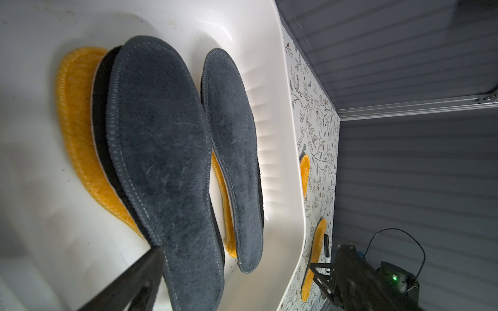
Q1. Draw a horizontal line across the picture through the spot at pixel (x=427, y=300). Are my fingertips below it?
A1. no

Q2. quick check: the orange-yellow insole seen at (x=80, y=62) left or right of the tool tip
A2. left

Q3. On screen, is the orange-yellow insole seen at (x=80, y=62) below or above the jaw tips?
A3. above

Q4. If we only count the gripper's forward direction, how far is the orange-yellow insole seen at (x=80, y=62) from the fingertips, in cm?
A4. 7.1

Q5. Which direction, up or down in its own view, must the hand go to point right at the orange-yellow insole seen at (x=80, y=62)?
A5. up

